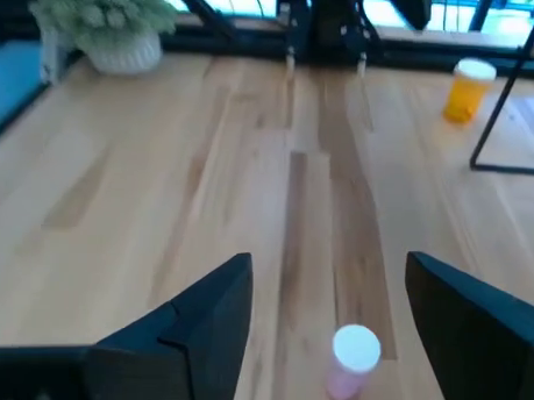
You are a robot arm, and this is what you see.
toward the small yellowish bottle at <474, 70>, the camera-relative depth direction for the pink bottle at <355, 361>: farther
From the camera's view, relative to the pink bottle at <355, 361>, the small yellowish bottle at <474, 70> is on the right.
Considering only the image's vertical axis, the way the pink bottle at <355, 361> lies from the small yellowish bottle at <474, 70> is down.
